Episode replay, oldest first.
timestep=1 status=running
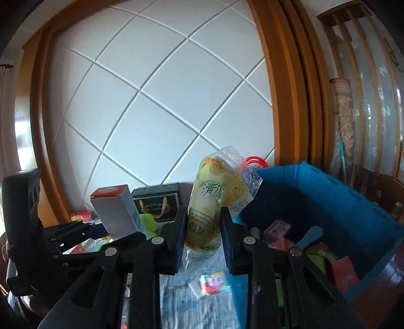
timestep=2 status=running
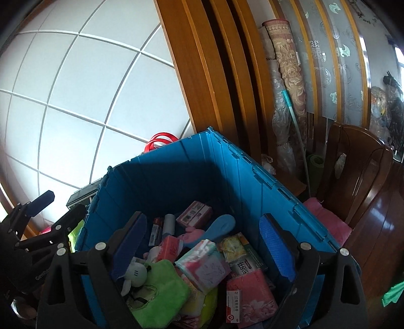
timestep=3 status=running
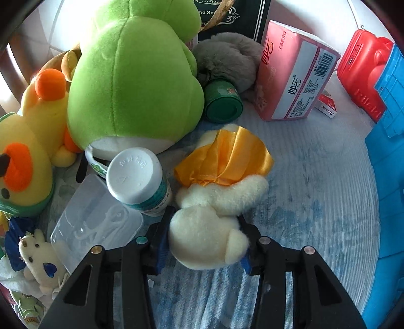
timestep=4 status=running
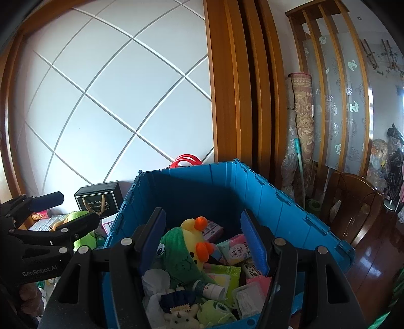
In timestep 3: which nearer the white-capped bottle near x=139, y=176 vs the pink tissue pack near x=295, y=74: The white-capped bottle.
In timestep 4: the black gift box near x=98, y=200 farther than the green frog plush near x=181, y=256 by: 46 cm.
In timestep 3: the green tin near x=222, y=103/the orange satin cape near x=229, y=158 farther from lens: The green tin.
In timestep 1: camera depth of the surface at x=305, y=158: 80 cm.
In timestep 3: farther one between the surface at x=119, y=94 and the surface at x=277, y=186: The surface at x=277, y=186.
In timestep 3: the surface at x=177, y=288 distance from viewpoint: 10 cm.
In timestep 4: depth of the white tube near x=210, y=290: 23 cm.
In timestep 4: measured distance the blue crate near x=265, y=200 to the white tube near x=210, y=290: 28 cm.
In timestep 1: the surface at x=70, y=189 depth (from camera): 84 cm.
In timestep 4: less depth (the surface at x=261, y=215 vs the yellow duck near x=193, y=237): The yellow duck near x=193, y=237.
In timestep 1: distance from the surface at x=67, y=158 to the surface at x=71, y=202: 35 cm.
